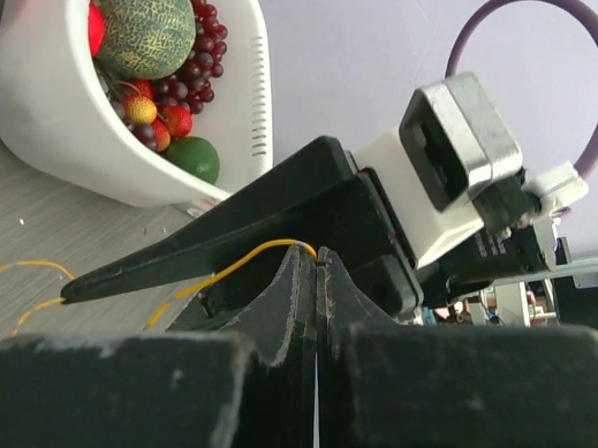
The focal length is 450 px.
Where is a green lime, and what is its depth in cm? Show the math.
Position in the image: (192, 153)
Edge pixels: (172, 143), (219, 167)
Apparent span = sqrt((219 - 172)^2 + (167 - 143)^2) = 53 px
Real span: about 5.9 cm
Depth = focal length * real span / apparent span = 450 * 5.9 / 53 = 50.1 cm
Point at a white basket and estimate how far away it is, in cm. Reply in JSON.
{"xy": [52, 115], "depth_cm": 35.2}
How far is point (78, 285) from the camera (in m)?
0.167
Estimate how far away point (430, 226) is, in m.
0.190
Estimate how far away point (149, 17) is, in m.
0.458
